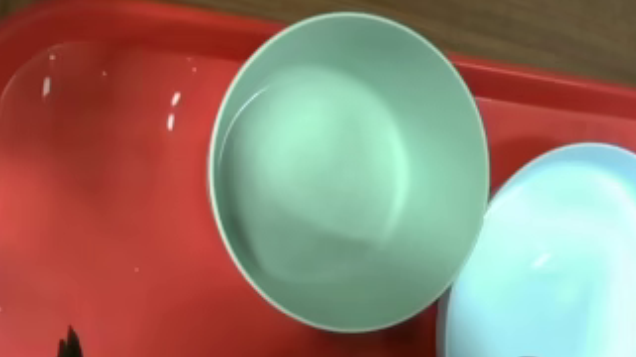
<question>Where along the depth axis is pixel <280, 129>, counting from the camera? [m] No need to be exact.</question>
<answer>0.28 m</answer>
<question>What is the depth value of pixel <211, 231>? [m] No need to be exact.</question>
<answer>0.27 m</answer>
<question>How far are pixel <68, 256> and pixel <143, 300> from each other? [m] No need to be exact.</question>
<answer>0.03 m</answer>
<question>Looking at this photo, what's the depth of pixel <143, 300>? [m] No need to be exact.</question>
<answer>0.25 m</answer>
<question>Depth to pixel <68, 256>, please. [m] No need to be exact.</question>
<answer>0.24 m</answer>
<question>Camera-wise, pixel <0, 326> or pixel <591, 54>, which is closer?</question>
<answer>pixel <0, 326></answer>
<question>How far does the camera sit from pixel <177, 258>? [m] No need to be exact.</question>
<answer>0.26 m</answer>
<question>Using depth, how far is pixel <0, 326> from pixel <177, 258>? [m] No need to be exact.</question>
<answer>0.07 m</answer>
